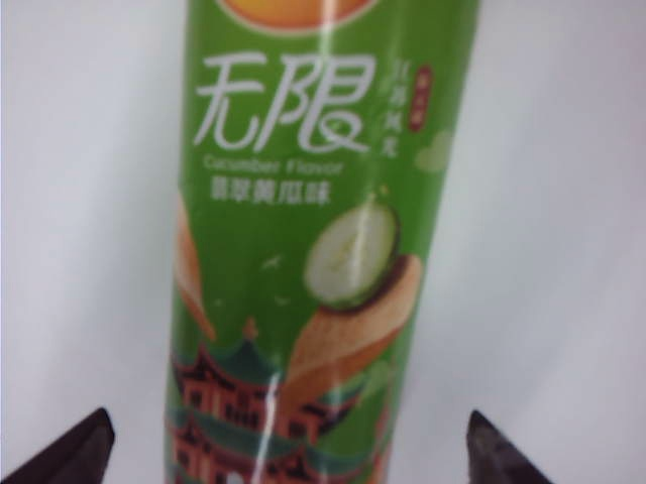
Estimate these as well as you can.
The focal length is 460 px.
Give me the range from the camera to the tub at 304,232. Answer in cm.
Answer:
Roughly 9.3 cm
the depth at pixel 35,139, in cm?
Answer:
Roughly 16.6 cm
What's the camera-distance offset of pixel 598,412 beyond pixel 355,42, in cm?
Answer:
Roughly 9.4 cm
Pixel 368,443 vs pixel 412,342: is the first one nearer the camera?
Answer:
Yes
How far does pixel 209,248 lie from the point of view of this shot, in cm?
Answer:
Roughly 9.9 cm
